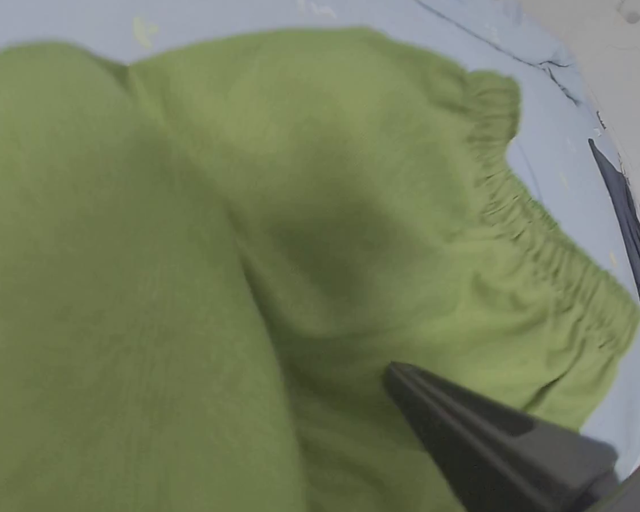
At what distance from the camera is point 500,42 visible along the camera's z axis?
0.503 meters

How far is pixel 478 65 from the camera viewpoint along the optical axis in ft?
1.333

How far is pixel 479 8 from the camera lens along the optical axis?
0.467m

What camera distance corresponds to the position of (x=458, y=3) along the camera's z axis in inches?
17.63

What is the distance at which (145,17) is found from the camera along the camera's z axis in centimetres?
16.7

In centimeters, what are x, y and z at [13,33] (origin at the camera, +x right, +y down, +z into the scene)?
(-23.7, -17.4, 11.0)

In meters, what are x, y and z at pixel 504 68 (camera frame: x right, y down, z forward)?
(0.382, -0.346, 0.474)

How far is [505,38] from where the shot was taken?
50.5cm

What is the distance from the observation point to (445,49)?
36.9cm

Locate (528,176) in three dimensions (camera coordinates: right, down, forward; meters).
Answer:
(0.278, -0.094, 0.347)

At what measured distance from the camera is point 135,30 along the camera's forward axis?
160mm

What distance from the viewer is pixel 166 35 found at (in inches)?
6.75
